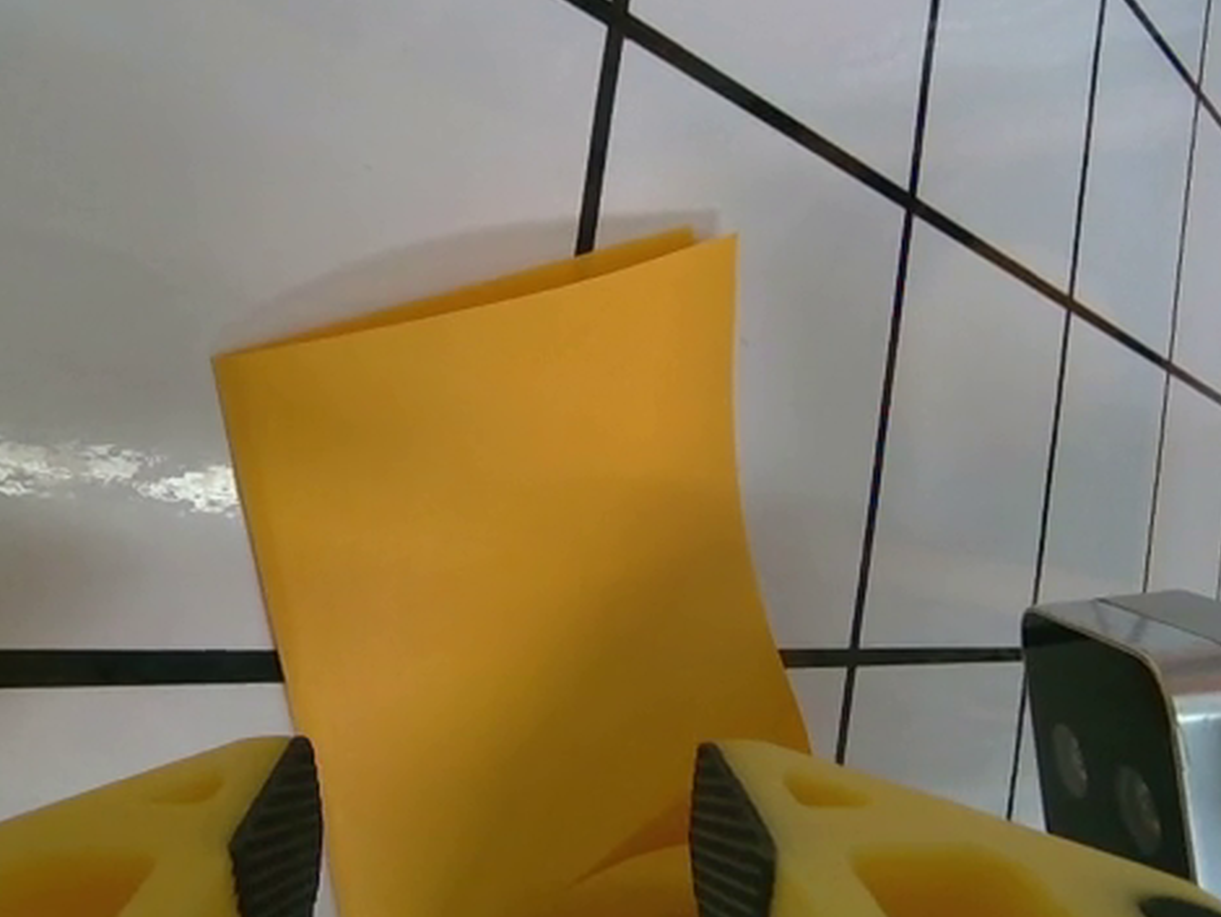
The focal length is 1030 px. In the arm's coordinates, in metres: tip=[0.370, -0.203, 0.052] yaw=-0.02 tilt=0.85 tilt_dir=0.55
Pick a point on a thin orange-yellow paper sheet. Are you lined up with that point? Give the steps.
Thin orange-yellow paper sheet: pixel (487, 471)
Going straight down, the gripper lands at: (264, 683)
Offset right in the picture ≈ 0.036 m
Offset up in the picture ≈ 0.024 m
Picture right, in the arm's axes = (cos(yaw), sin(yaw)) = (cos(-0.02), sin(-0.02)) = (1.000, -0.020)
Picture up, in the arm's axes = (-sin(yaw), cos(yaw)) = (0.020, 1.000)
Move = offset right × picture right + offset up × picture up = 0.036 × (1.000, -0.020) + 0.024 × (0.020, 1.000) = (0.036, 0.023) m
Goal = tip + move = (0.370, -0.203) + (0.036, 0.023) = (0.406, -0.180) m
Length of the move = √(0.036² + 0.023²) = 0.043 m
Lined up (within 0.02 m)? 0.043 ≥ 0.02, so no
